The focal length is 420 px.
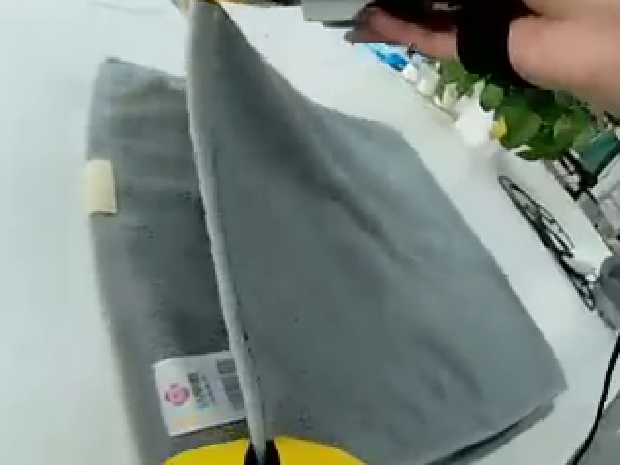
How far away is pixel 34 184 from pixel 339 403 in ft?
0.591

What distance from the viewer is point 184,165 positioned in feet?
0.796

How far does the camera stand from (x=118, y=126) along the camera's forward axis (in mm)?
236

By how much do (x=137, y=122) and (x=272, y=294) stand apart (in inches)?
5.90

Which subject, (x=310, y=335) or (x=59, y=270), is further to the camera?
(x=310, y=335)

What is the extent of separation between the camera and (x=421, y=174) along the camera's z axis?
45.1 centimetres

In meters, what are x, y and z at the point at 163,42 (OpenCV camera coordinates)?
(-0.144, -0.194, 0.369)

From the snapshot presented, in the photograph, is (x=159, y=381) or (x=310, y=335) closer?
(x=159, y=381)

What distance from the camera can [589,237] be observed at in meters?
1.066

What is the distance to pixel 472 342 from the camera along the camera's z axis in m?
0.278

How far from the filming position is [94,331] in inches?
5.57

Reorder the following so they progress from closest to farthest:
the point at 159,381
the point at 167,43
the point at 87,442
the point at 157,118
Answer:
the point at 87,442 < the point at 159,381 < the point at 157,118 < the point at 167,43

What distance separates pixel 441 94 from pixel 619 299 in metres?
0.579

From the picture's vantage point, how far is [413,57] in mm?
939

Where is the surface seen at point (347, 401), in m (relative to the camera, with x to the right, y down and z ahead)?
(0.017, 0.076, 0.176)

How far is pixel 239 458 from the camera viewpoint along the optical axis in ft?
0.306

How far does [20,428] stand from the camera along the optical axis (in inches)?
3.95

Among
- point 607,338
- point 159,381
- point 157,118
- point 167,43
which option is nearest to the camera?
point 159,381

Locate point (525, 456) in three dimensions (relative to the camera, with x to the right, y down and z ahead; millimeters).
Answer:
(152, 151, 228)

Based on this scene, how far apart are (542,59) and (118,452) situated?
0.698 feet

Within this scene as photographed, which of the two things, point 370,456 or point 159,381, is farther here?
point 370,456

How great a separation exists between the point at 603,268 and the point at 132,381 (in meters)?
0.819

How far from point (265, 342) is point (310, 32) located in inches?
28.14
